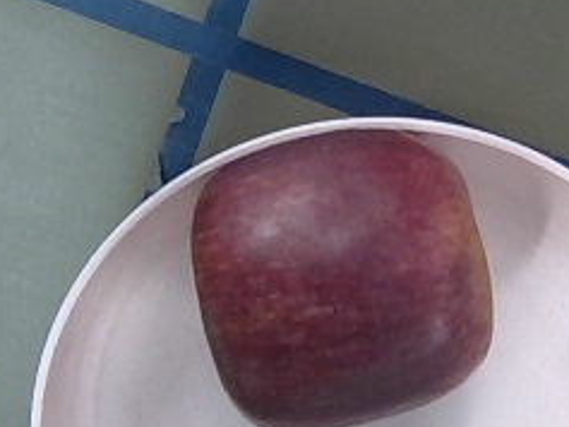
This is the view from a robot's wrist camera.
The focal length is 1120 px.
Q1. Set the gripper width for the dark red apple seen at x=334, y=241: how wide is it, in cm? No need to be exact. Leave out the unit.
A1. 7

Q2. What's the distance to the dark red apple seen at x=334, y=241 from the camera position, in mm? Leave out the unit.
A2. 254

